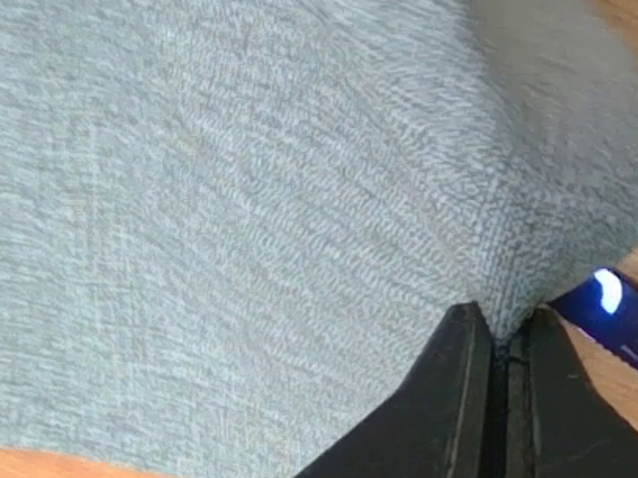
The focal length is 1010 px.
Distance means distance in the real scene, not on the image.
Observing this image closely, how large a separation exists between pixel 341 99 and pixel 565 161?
0.390 feet

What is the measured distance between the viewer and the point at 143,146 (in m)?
0.274

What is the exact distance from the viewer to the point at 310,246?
0.871ft

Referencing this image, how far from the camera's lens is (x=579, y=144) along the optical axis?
13.9cm

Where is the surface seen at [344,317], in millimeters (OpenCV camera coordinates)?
(8, 21, 268)

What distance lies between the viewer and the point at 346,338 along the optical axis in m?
0.269

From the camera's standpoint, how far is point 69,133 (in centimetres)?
27.9

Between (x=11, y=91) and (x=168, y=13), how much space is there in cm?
4.9

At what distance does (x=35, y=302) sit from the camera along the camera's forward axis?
0.970 feet

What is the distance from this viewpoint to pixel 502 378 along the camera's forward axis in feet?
0.370

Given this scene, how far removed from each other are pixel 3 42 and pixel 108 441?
113 millimetres

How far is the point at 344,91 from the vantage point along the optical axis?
25.0cm

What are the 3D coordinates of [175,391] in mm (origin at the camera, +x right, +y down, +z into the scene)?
(-38, 42, 291)

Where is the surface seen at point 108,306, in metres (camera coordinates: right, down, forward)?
(-0.056, 0.018, 0.290)

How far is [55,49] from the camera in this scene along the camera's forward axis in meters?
0.273

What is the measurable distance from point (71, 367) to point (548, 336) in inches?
7.81
